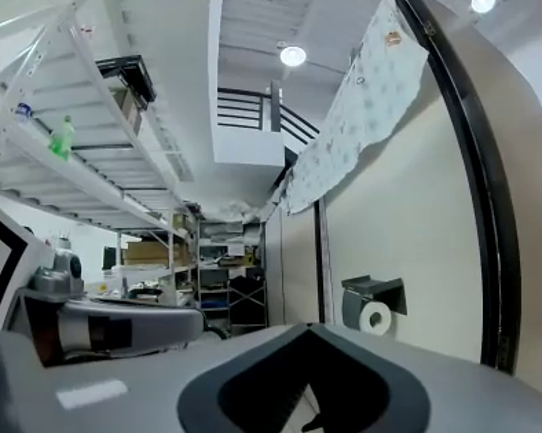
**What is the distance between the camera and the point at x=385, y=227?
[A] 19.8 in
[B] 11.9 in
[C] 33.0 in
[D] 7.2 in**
[A]

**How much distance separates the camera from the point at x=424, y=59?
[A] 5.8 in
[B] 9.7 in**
[B]

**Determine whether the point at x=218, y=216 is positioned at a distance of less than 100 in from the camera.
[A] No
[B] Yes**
[A]

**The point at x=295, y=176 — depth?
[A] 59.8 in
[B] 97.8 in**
[A]

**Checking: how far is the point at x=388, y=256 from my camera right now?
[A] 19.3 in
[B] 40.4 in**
[A]

